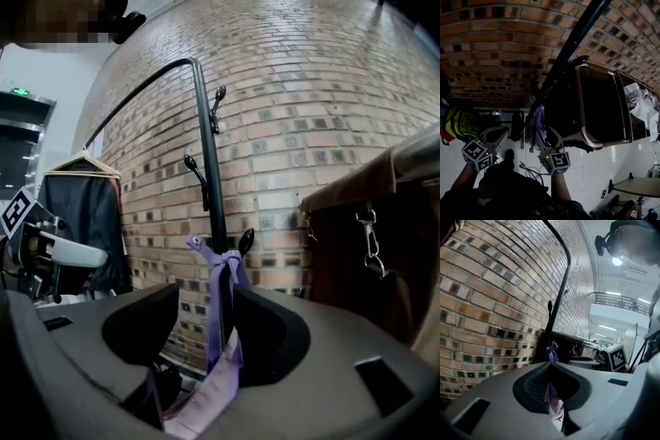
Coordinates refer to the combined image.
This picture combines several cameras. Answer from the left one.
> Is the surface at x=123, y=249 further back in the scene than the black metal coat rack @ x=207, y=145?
yes
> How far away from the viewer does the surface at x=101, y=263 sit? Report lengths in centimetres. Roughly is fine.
12 cm
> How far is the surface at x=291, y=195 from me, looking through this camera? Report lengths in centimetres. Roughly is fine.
38 cm
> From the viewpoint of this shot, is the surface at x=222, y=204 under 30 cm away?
yes
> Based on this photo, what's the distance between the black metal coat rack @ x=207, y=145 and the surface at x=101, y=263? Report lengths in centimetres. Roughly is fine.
24 cm
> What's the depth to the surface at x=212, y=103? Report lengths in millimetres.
441 mm
